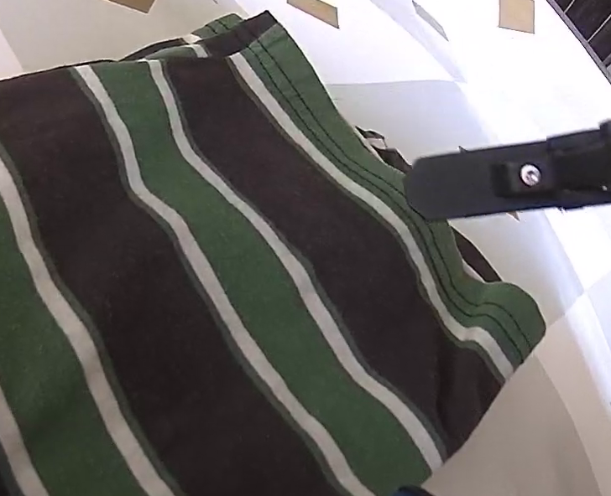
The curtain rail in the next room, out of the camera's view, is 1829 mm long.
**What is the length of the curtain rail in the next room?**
The curtain rail is 1829 mm long.

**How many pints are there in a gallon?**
There are 8 pints in a gallon.

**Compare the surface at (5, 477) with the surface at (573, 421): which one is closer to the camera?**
surface at (5, 477)

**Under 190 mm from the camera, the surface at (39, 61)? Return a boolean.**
false

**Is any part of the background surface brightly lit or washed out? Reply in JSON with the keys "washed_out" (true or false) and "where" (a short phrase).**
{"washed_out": true, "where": "toward the upper right"}

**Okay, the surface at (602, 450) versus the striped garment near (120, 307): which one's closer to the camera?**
striped garment near (120, 307)

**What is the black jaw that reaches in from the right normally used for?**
Gripping and holding objects.

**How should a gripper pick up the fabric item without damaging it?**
Pinch an edge gently, then lift slowly.

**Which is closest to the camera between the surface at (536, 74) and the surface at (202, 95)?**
surface at (202, 95)

